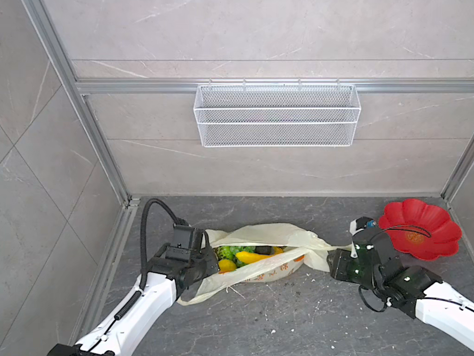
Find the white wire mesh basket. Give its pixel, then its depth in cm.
(222, 120), 95.5 cm
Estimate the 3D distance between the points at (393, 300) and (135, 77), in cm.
86.4
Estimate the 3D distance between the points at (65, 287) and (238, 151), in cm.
65.1
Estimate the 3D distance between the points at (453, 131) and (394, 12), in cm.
43.7
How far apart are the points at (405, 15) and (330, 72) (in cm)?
21.4
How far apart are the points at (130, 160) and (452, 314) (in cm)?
104.7
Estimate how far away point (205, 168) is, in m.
1.17
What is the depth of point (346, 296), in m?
0.98
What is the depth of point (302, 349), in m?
0.88
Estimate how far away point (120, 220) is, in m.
1.23
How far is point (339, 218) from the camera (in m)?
1.17
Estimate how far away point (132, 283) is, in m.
1.01
